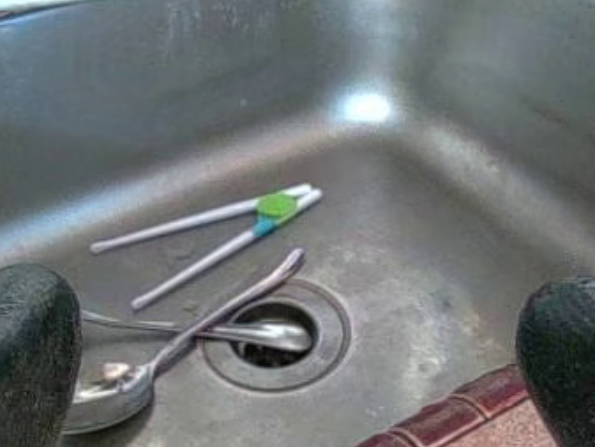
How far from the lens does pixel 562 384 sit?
0.091 m

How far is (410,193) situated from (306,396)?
6.91 inches

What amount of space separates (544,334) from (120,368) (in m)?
0.300

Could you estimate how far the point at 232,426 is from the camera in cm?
35.2

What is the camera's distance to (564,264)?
424mm

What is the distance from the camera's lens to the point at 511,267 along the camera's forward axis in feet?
1.411

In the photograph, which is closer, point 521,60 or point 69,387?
point 69,387

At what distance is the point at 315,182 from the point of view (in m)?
0.490

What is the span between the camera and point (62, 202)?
17.19 inches

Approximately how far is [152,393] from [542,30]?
0.963 feet

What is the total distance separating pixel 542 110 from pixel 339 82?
0.458 ft

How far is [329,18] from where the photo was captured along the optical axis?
0.473 meters

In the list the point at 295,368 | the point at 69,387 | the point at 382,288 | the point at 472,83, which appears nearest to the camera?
the point at 69,387

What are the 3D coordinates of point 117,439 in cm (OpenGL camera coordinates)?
(-9.0, -10.7, -34.4)

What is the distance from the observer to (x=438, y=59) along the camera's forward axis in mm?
479

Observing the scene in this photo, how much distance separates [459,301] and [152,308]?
0.177 metres

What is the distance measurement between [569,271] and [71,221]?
30.1 cm

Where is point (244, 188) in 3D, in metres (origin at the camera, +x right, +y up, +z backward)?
(-0.037, 0.023, -0.481)

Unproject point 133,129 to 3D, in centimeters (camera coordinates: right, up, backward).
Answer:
(-10.3, 5.8, -44.4)

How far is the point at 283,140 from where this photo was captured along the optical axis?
50.1 centimetres

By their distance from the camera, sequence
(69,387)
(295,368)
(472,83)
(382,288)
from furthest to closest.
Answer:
1. (472,83)
2. (382,288)
3. (295,368)
4. (69,387)

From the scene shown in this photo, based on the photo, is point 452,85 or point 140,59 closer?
point 140,59

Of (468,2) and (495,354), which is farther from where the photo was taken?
(468,2)
